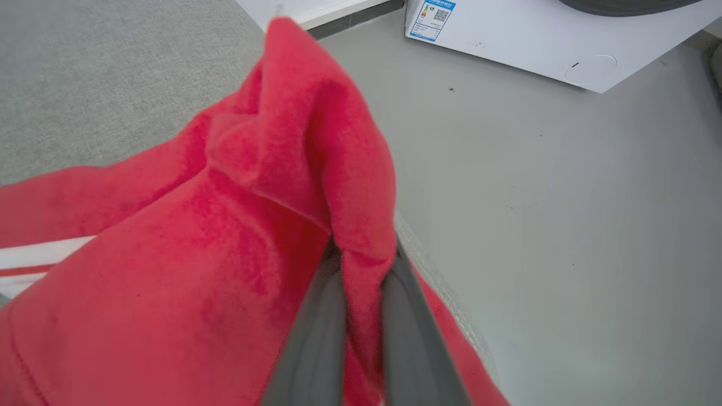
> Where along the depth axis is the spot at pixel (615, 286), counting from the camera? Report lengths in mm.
~502 mm.
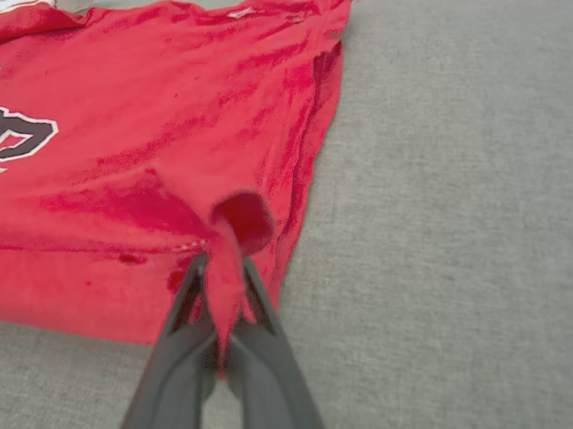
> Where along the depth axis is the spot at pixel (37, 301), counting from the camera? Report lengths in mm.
~158 mm.
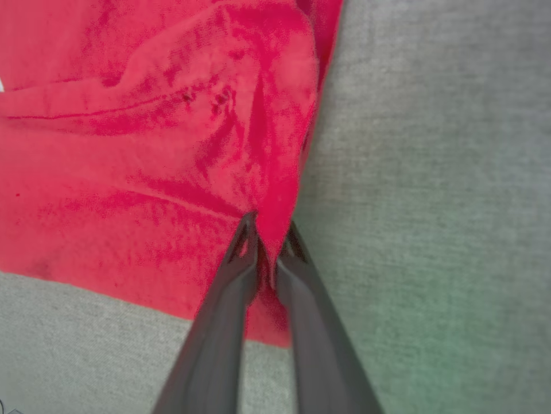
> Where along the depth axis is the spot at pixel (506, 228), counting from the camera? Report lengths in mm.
~74 mm.
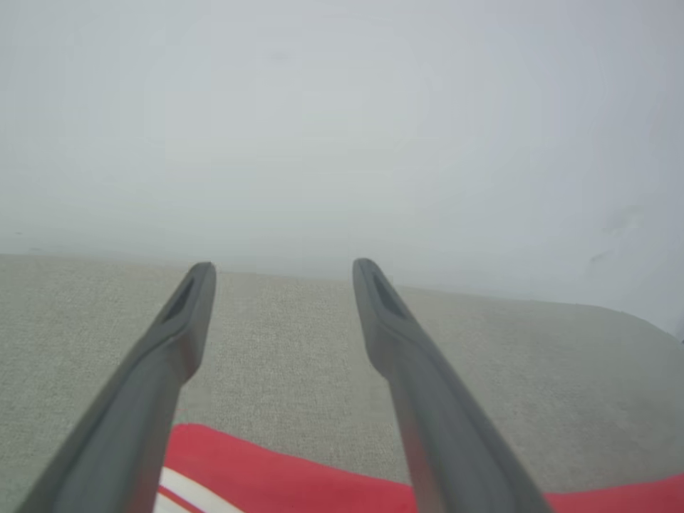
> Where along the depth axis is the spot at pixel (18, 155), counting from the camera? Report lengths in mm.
~447 mm.
